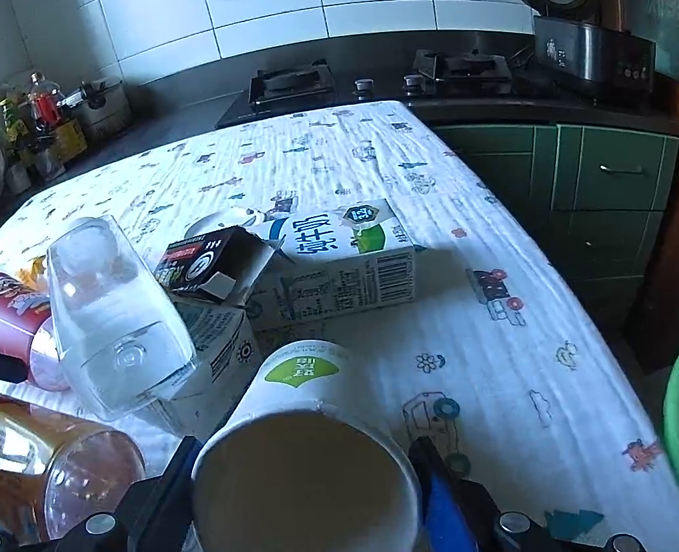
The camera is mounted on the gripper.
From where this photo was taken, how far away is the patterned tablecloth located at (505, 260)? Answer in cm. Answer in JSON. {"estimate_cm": 27.6}
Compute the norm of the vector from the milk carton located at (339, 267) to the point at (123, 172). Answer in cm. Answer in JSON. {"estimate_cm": 56.4}
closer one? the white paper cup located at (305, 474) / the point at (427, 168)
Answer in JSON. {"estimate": "white paper cup located at (305, 474)"}
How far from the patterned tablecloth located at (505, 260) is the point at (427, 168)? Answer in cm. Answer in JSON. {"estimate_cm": 18.0}
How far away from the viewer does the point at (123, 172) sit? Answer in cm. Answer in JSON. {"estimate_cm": 62.1}
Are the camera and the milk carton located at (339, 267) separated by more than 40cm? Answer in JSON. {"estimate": false}
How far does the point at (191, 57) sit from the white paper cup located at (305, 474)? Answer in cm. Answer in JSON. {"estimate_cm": 130.9}
